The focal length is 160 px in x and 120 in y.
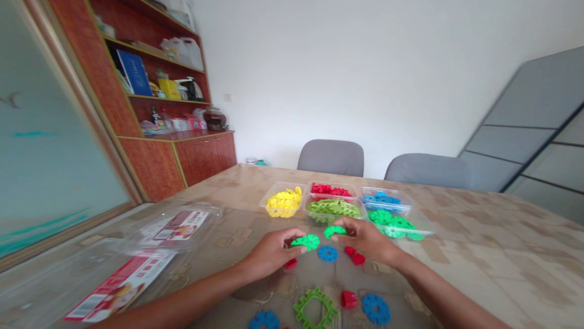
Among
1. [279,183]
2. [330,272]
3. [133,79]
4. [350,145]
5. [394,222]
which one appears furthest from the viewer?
[133,79]

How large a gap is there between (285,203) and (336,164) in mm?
611

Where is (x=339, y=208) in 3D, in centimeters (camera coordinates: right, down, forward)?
(12.3, 15.0, 39.3)

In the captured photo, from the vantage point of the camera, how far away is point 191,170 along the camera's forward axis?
1427 mm

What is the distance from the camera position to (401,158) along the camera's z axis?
27.97 inches

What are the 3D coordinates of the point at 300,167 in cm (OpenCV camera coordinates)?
(6.3, 2.5, 100.7)

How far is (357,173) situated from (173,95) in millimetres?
1661

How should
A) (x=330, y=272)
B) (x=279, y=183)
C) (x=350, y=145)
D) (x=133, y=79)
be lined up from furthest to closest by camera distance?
(x=133, y=79) → (x=350, y=145) → (x=279, y=183) → (x=330, y=272)

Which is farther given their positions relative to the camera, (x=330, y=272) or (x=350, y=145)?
(x=350, y=145)

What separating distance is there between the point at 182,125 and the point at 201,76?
2.074ft

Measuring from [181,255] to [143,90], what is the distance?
1.495 metres

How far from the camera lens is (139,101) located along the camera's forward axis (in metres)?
1.418

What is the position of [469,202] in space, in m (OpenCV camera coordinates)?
(0.669, 0.192, 0.512)

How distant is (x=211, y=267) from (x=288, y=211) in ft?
0.672

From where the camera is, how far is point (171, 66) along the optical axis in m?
1.430

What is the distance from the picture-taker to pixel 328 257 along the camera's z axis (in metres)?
0.304

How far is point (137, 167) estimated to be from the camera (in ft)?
4.690

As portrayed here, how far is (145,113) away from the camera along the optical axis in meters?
1.474

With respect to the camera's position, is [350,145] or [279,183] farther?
[350,145]

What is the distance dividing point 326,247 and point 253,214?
22.3 cm

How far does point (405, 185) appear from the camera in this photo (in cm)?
65.0

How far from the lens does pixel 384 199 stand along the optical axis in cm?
49.2

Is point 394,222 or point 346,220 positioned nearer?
point 346,220
